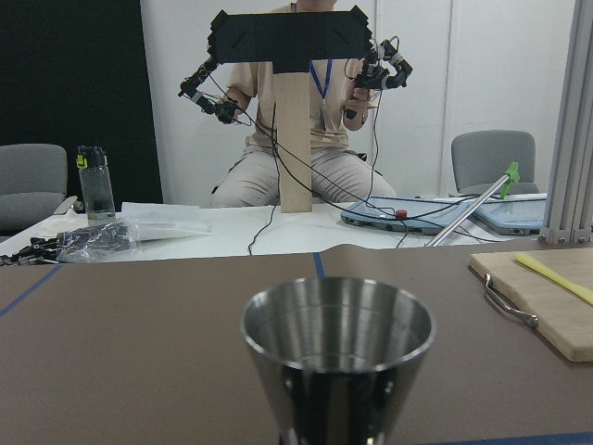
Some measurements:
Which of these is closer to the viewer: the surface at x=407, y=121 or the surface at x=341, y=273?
surface at x=341, y=273
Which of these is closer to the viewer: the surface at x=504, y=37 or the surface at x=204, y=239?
surface at x=204, y=239
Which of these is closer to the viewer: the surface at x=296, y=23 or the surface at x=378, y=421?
surface at x=378, y=421
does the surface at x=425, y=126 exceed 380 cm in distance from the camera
no
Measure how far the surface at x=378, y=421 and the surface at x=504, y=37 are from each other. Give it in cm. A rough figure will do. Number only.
275
